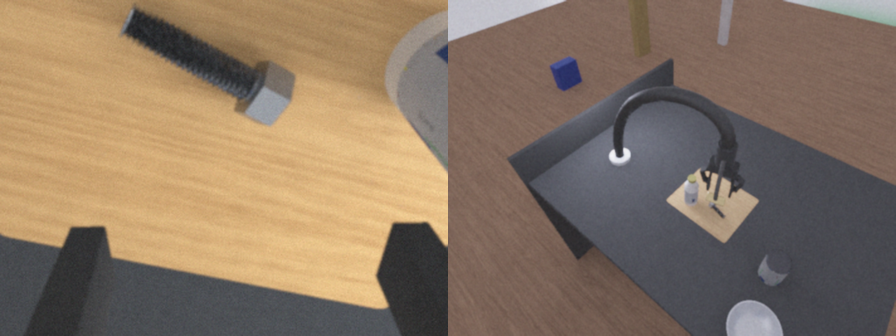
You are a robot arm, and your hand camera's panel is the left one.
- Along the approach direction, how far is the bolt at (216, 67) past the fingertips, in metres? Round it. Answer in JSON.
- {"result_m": 0.09}
